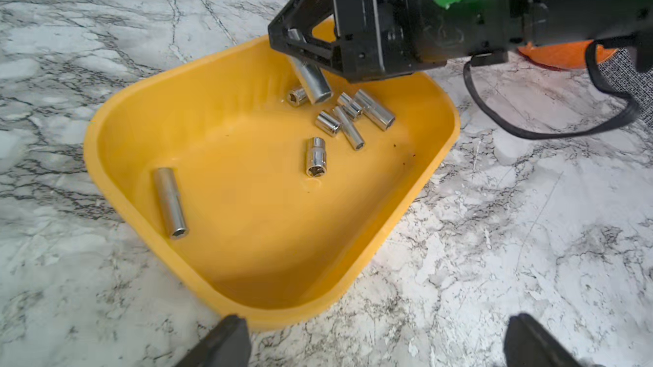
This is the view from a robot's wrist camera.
the chrome socket at (376,112) L-R distance from jaws ... 0.005m right.
forward reach from the jaw tips to the chrome socket at (376,112) ... 0.226m.
remaining stroke from the jaw tips to the slim socket at (356,140) ... 0.193m.
lateral correction for the slim socket at (356,140) ... Left.
